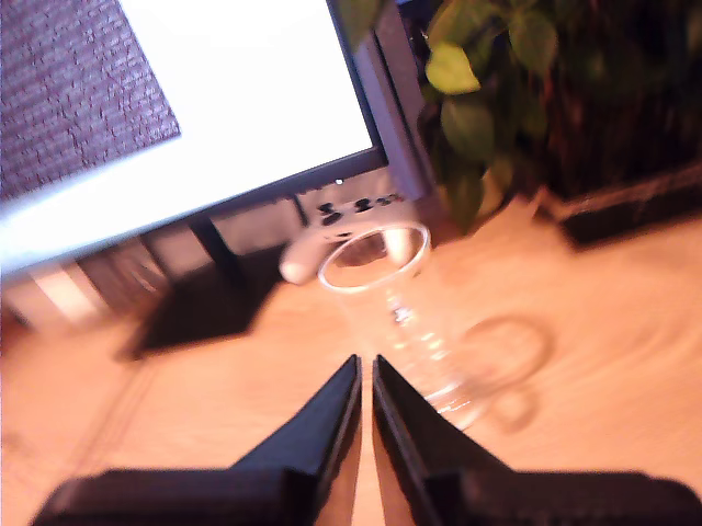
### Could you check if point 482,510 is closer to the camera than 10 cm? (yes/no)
Yes

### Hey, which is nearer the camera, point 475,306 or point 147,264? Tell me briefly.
Point 475,306.

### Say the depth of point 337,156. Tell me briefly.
41.6 cm, roughly.

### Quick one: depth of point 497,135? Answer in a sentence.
That's 38.6 cm.

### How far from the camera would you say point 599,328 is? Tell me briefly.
About 31.2 cm.

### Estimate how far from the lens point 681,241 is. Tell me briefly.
Looks like 35.1 cm.

